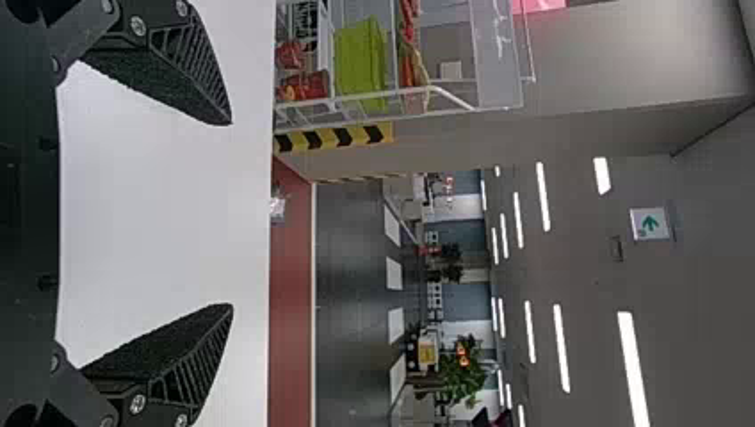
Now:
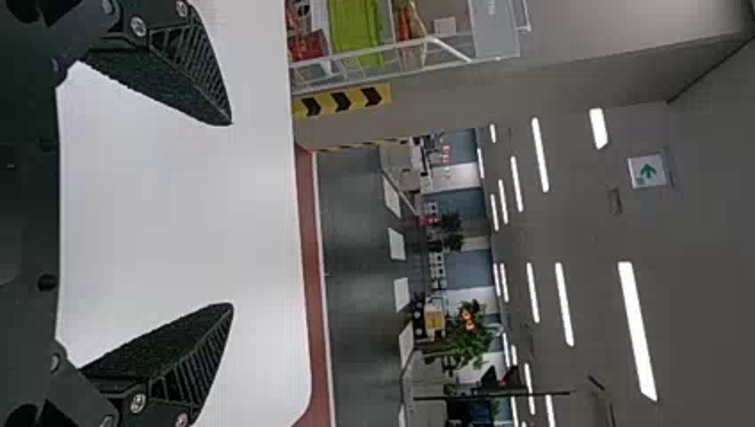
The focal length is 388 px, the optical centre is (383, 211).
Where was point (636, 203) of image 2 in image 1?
[637, 254]
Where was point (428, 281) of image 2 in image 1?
[424, 312]
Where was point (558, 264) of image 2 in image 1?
[556, 306]
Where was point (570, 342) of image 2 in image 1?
[566, 388]
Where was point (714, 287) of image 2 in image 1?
[717, 350]
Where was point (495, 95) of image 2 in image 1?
[498, 140]
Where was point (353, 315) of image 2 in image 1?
[345, 344]
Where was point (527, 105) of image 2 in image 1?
[531, 150]
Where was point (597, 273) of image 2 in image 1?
[596, 319]
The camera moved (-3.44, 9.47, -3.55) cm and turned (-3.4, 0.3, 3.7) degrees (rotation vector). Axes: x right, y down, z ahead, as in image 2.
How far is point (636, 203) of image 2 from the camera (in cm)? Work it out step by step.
Same point in image 1: (637, 254)
Lens distortion: small
With the camera's turn undone = (637, 254) rotated by (3.4, -0.3, -3.7) degrees = (635, 214)
Shift in y = 214 - 203 = 11 px
Pixels from centre = 214 - 211 = 3 px
Depth = (focal length * move down - pixels from centre * move ahead) / shift = (388 * 9.47 - 3 * (-3.55)) / 11 = (3674.36 - (-10.65)) / 11 = 3685.01 / 11 = 335.0 cm
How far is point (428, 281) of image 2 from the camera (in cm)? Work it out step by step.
Same point in image 1: (424, 312)
Lens distortion: small
With the camera's turn undone = (424, 312) rotated by (3.4, -0.3, -3.7) degrees = (427, 285)
Shift in y = 285 - 281 = 4 px, too small to triangulate
Estimated depth ~ 1089.3 cm
